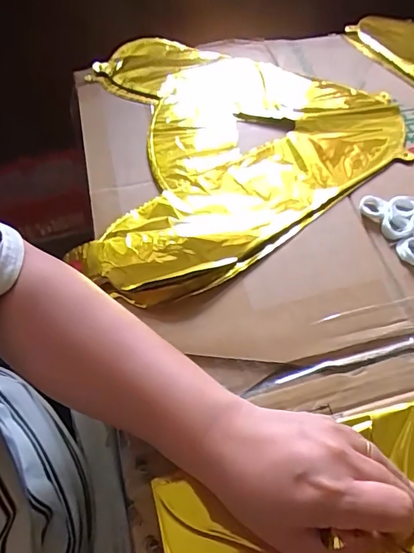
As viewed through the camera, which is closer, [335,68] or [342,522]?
[342,522]

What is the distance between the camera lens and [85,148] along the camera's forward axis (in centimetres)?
52.6

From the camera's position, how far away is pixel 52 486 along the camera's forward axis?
41.3cm

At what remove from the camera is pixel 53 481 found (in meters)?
0.42

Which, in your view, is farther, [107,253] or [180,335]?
[107,253]

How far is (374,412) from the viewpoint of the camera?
332 mm

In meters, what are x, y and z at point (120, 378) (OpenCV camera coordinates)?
(-0.056, 0.067, 0.304)

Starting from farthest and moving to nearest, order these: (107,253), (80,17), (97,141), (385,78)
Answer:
(80,17)
(385,78)
(97,141)
(107,253)

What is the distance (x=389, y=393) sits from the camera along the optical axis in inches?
13.43

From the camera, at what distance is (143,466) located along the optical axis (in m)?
0.33

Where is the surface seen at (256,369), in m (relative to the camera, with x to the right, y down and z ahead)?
(0.039, 0.073, 0.362)

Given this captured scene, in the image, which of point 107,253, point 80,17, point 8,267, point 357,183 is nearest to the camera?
point 8,267

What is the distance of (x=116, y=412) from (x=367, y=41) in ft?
2.03

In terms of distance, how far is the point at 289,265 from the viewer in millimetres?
419

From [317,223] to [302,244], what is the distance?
31 millimetres

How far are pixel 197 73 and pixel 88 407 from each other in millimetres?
444

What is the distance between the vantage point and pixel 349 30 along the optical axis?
0.69 m

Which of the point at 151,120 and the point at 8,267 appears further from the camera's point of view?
the point at 151,120

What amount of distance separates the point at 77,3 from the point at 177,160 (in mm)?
696

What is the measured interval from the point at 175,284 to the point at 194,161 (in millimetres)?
160

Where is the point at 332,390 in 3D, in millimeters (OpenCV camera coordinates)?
(96, 87, 345)

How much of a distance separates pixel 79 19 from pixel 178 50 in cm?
51.0

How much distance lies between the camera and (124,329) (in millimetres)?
319
